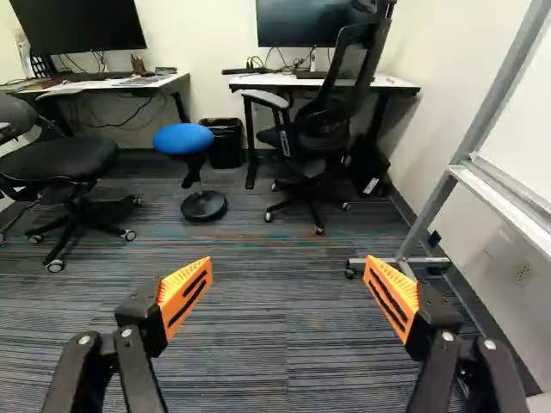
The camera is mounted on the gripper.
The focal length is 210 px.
what is distance of the spot at x=322, y=261 to the camera
[A] 672 millimeters
[B] 1205 millimeters
Answer: B
I want to know how far the spot at x=321, y=263 is from the camera.
[A] 2401 millimeters
[B] 1195 millimeters
Answer: B
is the spot at x=312, y=218 further away than 3000 millimeters from cam
[A] No
[B] Yes
Answer: A
please estimate depth for the spot at x=324, y=291
[A] 386 millimeters
[B] 1769 millimeters
[C] 641 millimeters
[D] 1065 millimeters
Answer: D
please estimate depth for the spot at x=274, y=303
[A] 3827 millimeters
[B] 1013 millimeters
[C] 7439 millimeters
[D] 1969 millimeters
Answer: B
